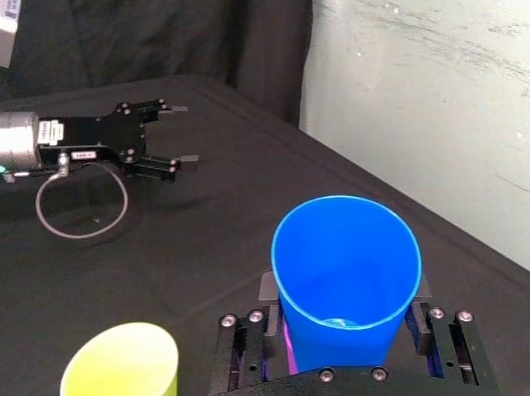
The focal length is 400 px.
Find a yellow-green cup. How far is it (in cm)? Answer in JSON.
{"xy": [121, 381], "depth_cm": 26.8}
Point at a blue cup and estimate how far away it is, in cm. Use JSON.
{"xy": [344, 278], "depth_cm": 20.0}
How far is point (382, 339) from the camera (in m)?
0.154
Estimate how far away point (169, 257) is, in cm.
42.4
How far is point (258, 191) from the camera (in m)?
0.541
